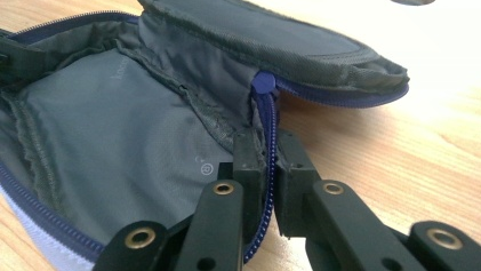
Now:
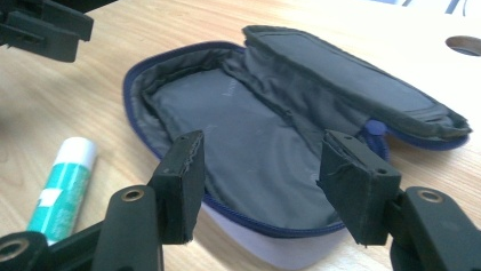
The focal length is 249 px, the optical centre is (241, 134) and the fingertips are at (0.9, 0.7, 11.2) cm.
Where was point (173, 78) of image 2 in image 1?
[54, 69]
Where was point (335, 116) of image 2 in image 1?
[225, 78]
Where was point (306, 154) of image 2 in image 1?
[201, 139]
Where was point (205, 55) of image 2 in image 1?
[89, 33]
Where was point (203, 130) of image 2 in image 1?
[72, 127]
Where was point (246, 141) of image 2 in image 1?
[125, 132]
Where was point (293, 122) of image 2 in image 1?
[188, 99]
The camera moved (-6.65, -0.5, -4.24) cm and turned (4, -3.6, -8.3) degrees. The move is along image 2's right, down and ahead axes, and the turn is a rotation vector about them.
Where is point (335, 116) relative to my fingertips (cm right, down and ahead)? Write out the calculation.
Same point in image 1: (225, 78)
Lens distortion: small
With the camera's turn undone = (225, 78) rotated by (-4, 3.6, 8.3) degrees = (248, 95)
Disparity in x = 248 - 335 = -87 px
Pixels from centre = 248 - 241 = 7 px
Depth = (focal length × move right - pixels from centre × move ahead) / disparity = (249 × (-6.65) - 7 × (-4.24)) / (-87) = (-1655.85 - (-29.68)) / (-87) = -1626.17 / (-87) = 18.7 cm
Right of the camera = (x - centre x) × depth / focal length = (335 - 241) × 18.7 / 249 = 7.1 cm
Down from the camera = (y - centre y) × depth / focal length = (116 - 134) × 18.7 / 249 = -1.4 cm
From the fingertips = (right, down, depth) - fingertips = (7.1, -1.4, 18.7) - (0.9, 0.7, 11.2) = (6.2, -2.1, 7.5) cm
Between the fingers? no
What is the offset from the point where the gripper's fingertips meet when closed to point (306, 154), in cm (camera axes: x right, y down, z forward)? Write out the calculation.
Same point in image 1: (201, 139)
Lens distortion: small
With the camera's turn undone = (201, 139) rotated by (-4, 3.6, 8.3) degrees = (215, 152)
Disparity in x = 215 - 306 = -91 px
Pixels from centre = 215 - 241 = -26 px
Depth = (focal length × move right - pixels from centre × move ahead) / disparity = (249 × (-6.65) - (-26) × (-4.24)) / (-91) = (-1655.85 - 110.24) / (-91) = -1766.09 / (-91) = 19.4 cm
Right of the camera = (x - centre x) × depth / focal length = (306 - 241) × 19.4 / 249 = 5.1 cm
Down from the camera = (y - centre y) × depth / focal length = (154 - 134) × 19.4 / 249 = 1.6 cm
From the fingertips = (right, down, depth) - fingertips = (5.1, 1.6, 19.4) - (0.9, 0.7, 11.2) = (4.2, 0.9, 8.2) cm
Between the fingers? no
